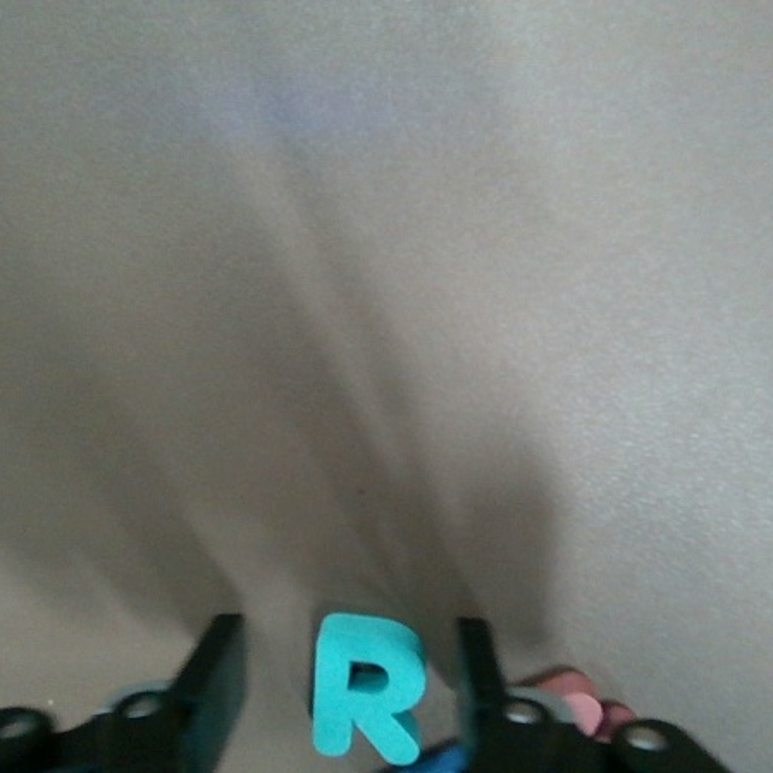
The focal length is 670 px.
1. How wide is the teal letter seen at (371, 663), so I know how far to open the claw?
2.5 centimeters.
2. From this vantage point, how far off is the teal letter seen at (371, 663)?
15.7 centimeters.
